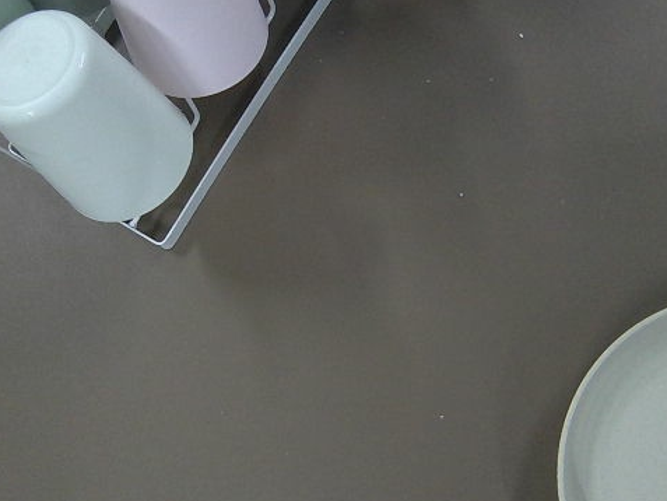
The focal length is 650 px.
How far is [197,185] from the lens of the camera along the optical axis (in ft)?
1.385

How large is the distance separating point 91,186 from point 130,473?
0.186 m

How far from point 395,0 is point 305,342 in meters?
0.231

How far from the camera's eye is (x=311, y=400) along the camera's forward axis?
1.268 ft

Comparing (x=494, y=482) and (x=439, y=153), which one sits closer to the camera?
(x=494, y=482)

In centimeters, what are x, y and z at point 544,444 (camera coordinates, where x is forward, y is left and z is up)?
(36.7, -11.9, -11.0)

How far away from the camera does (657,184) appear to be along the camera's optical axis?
39.0 centimetres

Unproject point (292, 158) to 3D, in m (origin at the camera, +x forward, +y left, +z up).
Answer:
(0.420, 0.026, 0.059)

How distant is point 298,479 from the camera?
14.88 inches

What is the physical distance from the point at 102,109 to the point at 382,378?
21.4 centimetres

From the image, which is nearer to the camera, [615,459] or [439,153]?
[615,459]

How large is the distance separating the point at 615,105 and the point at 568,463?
21.5cm

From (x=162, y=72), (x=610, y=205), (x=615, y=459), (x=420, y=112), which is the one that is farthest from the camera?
(x=420, y=112)

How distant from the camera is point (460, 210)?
400 mm

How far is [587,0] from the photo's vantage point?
41.8cm

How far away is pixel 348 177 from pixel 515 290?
0.123 m

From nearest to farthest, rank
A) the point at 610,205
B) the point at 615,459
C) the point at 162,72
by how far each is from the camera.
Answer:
the point at 162,72 < the point at 615,459 < the point at 610,205

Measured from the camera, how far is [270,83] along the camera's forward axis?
42.5cm

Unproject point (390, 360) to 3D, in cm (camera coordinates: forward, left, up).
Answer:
(38.6, -3.4, -6.5)

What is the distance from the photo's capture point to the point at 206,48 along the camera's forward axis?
31.8 cm

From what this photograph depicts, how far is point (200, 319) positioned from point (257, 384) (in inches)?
2.14

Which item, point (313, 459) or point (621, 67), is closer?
point (313, 459)

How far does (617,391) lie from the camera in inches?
14.38
